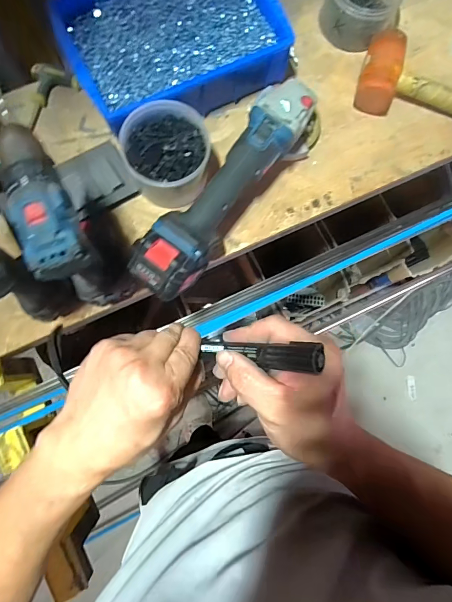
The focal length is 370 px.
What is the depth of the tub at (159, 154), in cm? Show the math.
Edge pixels: (167, 100), (167, 209)
Real size ≈ 15.3 cm
Size in the image = 209 - 100 = 109 px
Depth = focal length · real size / size in the image = 370 · 15.3 / 109 = 51.9 cm
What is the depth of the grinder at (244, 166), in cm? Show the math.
Edge pixels: (310, 89), (145, 286)
Real size ≈ 35.1 cm
Size in the image = √((310 - 145)² + (286 - 89)²) = 257 px
Depth = focal length · real size / size in the image = 370 · 35.1 / 257 = 50.5 cm
